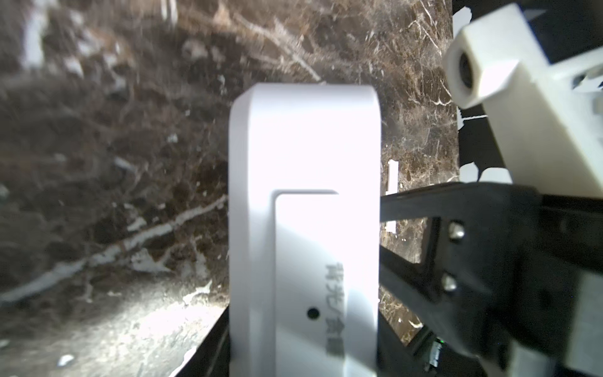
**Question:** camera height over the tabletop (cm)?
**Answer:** 15.0

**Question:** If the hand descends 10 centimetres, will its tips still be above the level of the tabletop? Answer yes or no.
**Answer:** No.

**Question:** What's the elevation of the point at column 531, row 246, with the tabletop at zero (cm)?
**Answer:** 14.4

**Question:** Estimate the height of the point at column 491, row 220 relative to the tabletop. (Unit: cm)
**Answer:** 13.4

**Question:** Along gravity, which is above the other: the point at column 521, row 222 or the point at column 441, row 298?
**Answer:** point at column 521, row 222

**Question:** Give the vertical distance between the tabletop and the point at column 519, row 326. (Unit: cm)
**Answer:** 14.0

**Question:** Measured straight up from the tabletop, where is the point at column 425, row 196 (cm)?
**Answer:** 11.2

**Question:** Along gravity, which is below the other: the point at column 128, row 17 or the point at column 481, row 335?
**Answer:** point at column 128, row 17

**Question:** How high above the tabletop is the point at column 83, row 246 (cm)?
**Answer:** 0.0

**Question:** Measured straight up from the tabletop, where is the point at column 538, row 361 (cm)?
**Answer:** 14.5

